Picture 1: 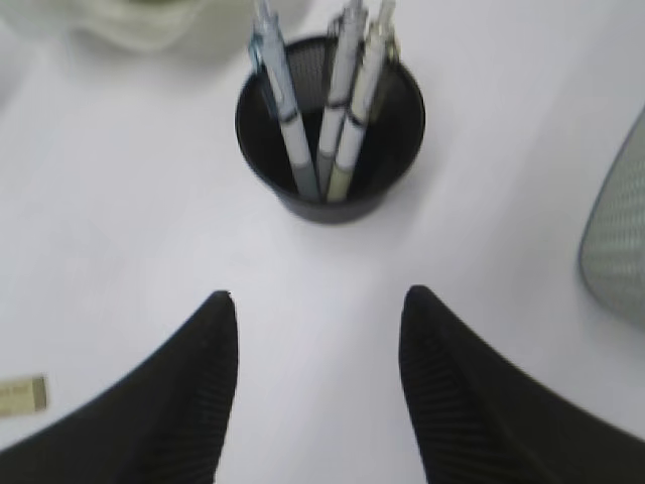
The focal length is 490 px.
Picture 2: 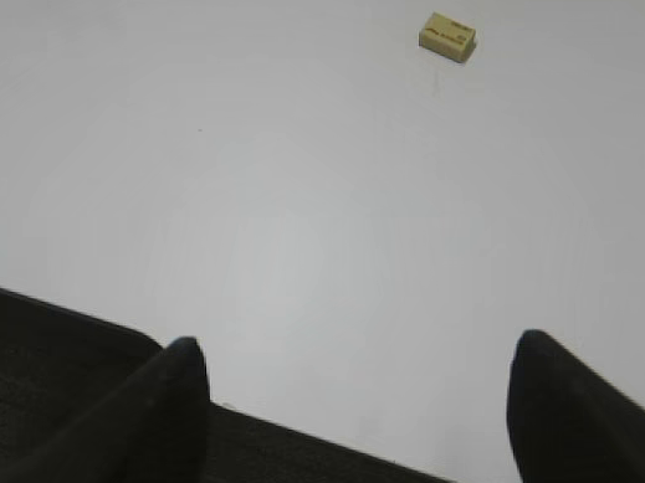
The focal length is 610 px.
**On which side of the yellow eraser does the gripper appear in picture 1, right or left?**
right

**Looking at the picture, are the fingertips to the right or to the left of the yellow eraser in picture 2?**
left

